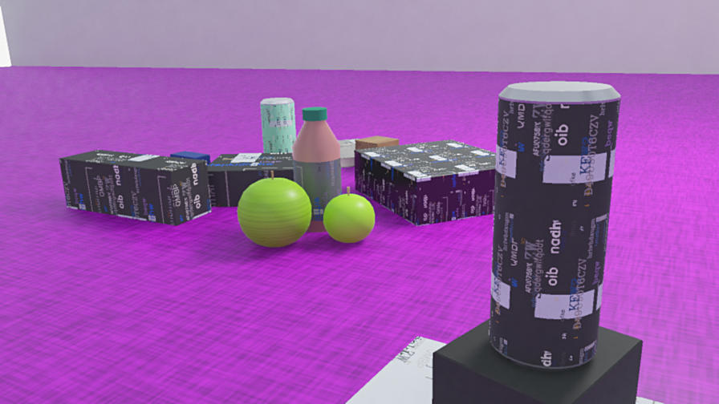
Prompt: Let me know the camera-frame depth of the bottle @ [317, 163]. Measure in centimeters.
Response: 71.7 cm

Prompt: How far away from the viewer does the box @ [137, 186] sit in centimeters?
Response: 79.4 cm

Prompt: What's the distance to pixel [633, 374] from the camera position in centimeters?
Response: 31.8 cm

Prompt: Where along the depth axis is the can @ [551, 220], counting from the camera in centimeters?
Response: 26.7 cm

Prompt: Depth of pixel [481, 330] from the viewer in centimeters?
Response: 33.2 cm

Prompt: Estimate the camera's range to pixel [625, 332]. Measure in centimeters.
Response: 48.6 cm

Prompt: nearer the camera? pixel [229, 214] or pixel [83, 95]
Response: pixel [229, 214]

